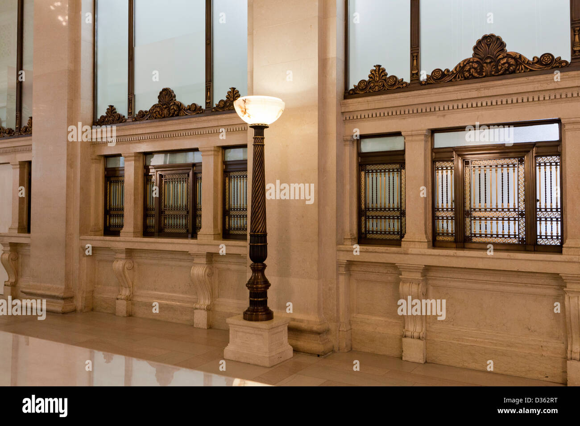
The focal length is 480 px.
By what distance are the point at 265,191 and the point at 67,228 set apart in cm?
435

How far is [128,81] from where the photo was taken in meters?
8.41

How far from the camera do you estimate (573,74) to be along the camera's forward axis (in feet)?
16.4

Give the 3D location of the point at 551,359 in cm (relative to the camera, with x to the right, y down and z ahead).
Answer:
(278, 156, 511)

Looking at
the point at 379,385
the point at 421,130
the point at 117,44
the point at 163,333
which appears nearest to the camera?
the point at 379,385

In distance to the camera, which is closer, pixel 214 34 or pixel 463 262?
pixel 463 262

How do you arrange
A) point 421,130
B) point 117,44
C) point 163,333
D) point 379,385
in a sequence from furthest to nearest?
1. point 117,44
2. point 163,333
3. point 421,130
4. point 379,385

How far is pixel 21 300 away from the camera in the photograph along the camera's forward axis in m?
8.72

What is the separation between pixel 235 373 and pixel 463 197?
331cm

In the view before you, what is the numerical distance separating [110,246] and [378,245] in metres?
4.66

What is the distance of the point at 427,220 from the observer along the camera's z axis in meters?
5.84

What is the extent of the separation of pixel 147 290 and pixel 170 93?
331 cm

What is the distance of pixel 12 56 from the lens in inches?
382

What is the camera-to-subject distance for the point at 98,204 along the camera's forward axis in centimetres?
874

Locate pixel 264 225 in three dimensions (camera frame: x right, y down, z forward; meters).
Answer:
(-0.31, 0.15, 5.73)

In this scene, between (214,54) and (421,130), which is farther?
(214,54)

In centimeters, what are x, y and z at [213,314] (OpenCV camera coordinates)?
(-118, 156, 739)

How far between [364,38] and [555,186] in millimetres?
2975

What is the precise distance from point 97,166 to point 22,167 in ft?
6.71

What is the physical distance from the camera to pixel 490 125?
5.55m

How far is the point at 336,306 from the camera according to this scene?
20.1ft

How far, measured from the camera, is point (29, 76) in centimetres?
955

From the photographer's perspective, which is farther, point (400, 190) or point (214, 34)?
point (214, 34)
